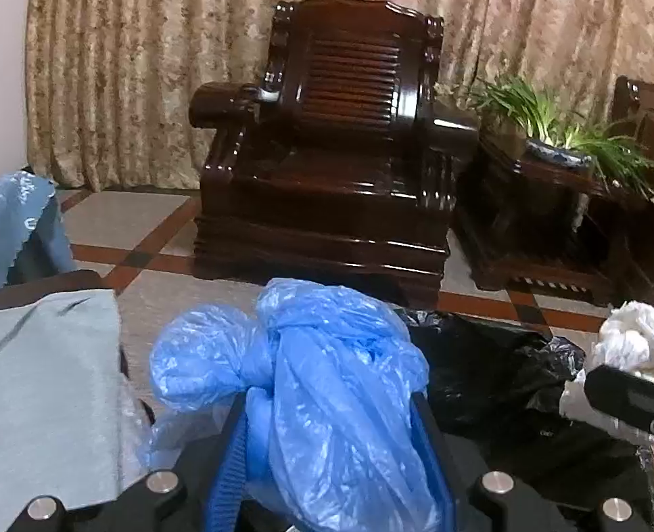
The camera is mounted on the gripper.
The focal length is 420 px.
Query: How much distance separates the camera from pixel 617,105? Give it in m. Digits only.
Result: 1.56
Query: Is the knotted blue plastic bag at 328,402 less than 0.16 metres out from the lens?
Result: yes
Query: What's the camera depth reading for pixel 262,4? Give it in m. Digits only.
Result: 1.63
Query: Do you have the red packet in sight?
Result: no
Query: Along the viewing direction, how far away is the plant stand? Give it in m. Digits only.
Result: 1.26
